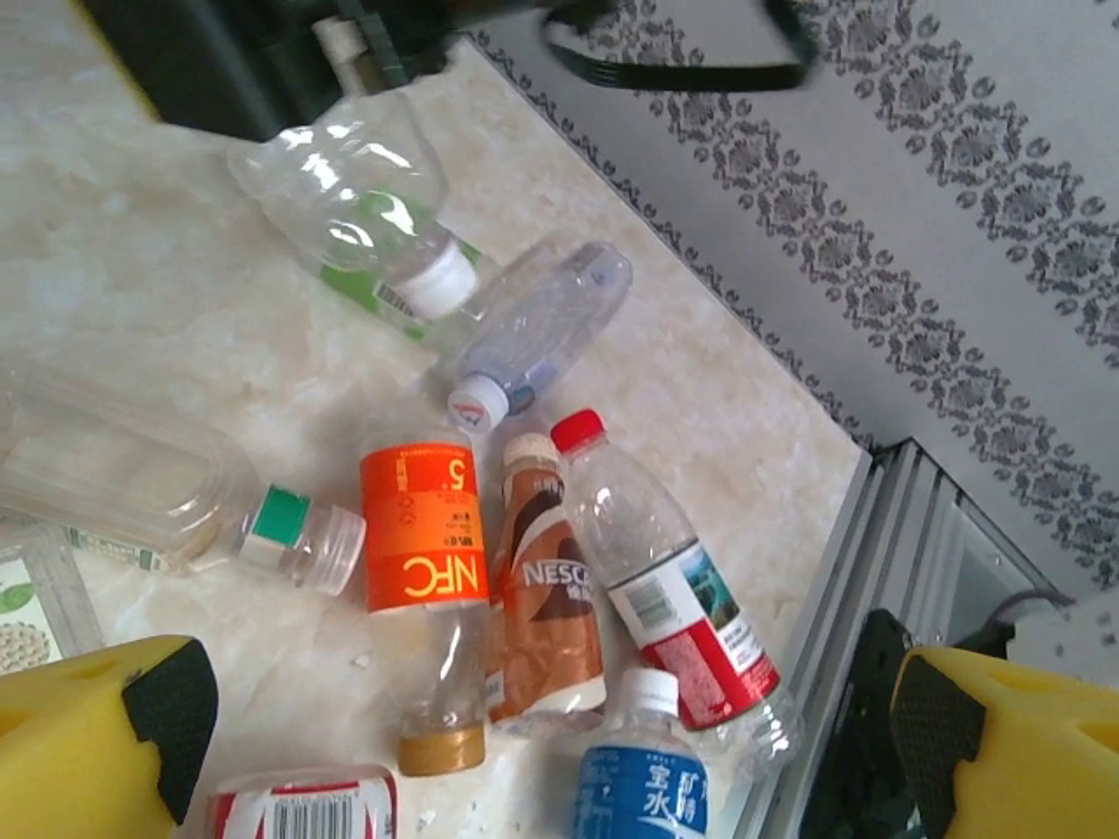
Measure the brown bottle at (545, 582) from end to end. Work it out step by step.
Real size: about 16.2 cm
Edges: (545, 437), (545, 731)
Apparent size = 731 - 437 = 294 px
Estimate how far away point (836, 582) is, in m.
0.540
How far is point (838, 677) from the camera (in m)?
0.486
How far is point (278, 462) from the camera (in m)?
0.360
